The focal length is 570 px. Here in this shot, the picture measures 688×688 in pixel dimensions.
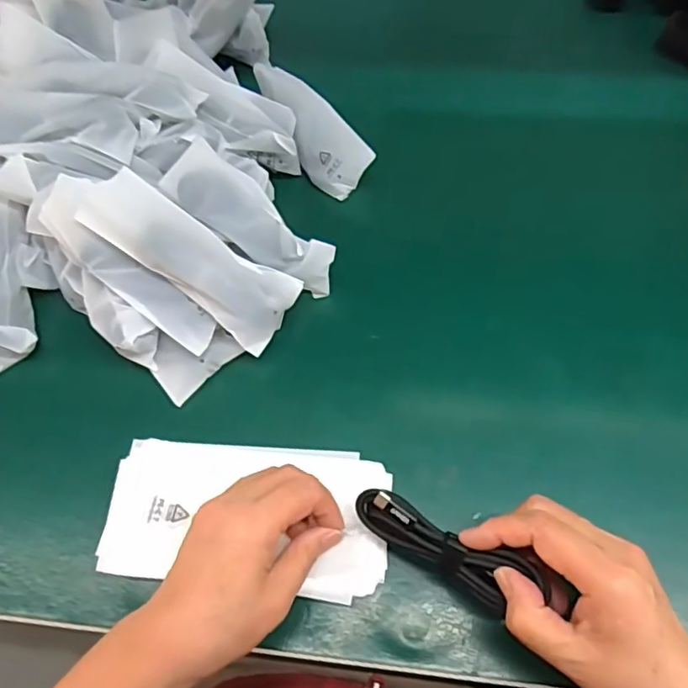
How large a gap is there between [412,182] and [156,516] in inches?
14.38

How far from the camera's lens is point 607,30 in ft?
1.941

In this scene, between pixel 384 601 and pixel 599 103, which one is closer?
pixel 384 601

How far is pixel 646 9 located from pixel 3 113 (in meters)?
0.613

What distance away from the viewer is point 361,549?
0.358 m

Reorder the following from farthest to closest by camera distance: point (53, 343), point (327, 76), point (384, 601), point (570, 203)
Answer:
point (327, 76) > point (570, 203) > point (53, 343) > point (384, 601)

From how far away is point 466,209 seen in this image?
0.534 m

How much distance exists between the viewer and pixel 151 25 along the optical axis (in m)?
0.489

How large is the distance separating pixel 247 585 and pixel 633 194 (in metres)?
0.449

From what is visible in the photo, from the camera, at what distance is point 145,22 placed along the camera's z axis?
1.602 ft

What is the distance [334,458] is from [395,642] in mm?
119

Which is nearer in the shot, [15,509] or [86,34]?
[15,509]

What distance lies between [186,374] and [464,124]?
0.364 meters

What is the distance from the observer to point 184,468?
0.388 meters

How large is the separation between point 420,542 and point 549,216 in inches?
13.11

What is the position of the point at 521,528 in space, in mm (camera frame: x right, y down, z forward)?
(93, 96, 298)

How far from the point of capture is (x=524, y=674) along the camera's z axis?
339 mm

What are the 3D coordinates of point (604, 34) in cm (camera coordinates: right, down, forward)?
(26.8, -31.8, 59.0)

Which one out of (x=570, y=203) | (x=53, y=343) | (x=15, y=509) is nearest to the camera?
(x=15, y=509)

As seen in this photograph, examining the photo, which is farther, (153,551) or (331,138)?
(331,138)

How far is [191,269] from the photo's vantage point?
15.52 inches

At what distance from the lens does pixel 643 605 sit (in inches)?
10.49

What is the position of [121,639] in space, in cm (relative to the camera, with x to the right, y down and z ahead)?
(-11.3, 15.0, 29.0)
